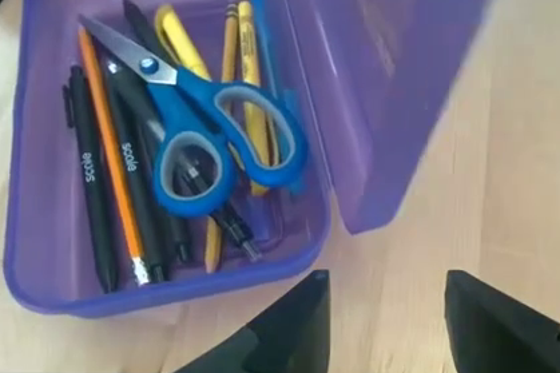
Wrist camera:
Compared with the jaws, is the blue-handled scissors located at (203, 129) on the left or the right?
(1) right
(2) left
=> 2
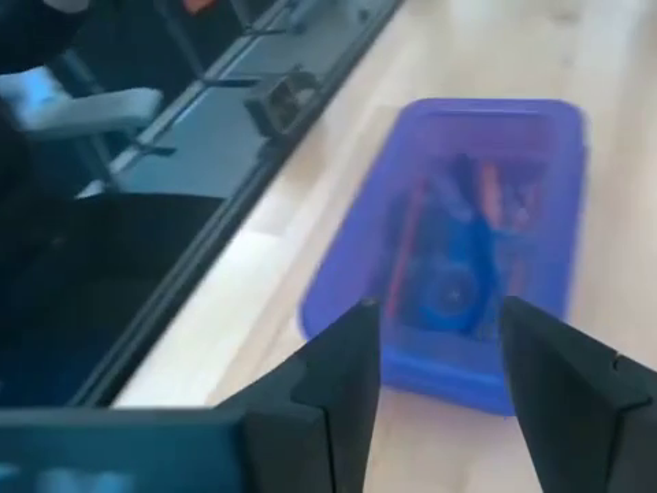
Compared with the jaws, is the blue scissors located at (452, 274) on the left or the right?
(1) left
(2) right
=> 2
